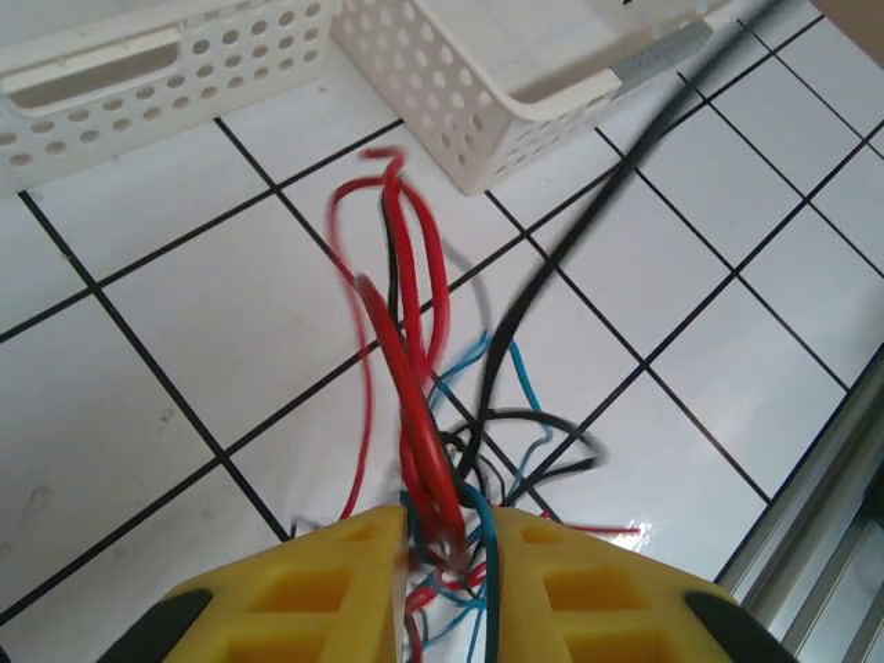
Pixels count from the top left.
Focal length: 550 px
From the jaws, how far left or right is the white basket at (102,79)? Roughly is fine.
14 cm to the left
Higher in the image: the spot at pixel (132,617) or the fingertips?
the fingertips
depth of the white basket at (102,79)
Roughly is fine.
23 cm
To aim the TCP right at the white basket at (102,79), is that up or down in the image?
up
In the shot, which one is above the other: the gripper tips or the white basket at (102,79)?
the white basket at (102,79)
